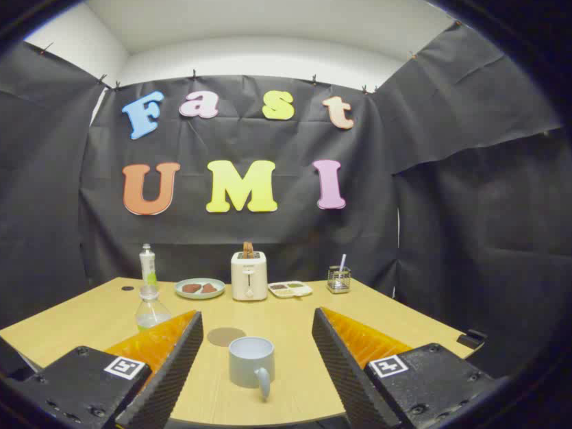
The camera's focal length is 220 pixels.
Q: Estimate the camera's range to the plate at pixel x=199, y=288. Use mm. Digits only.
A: 790
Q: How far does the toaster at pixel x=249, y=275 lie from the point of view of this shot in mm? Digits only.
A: 714
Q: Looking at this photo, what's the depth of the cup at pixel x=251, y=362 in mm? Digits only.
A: 256
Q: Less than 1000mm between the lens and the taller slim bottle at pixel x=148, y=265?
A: yep
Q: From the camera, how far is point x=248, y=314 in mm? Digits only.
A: 588
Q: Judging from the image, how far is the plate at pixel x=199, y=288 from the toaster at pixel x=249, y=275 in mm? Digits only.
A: 253
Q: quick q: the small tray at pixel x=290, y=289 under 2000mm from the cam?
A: yep
